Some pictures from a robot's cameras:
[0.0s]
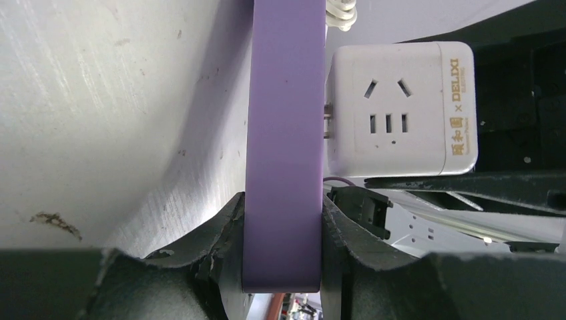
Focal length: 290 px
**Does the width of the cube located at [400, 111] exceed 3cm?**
Yes.

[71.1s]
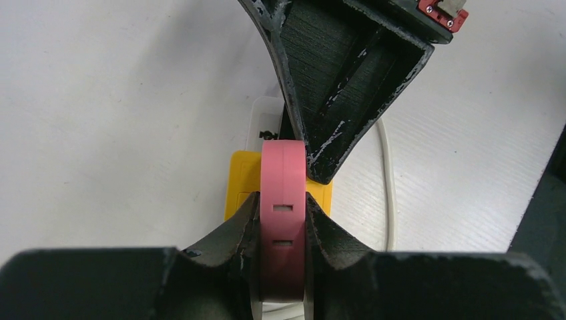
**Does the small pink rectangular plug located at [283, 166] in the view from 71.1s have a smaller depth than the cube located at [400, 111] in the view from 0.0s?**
Yes.

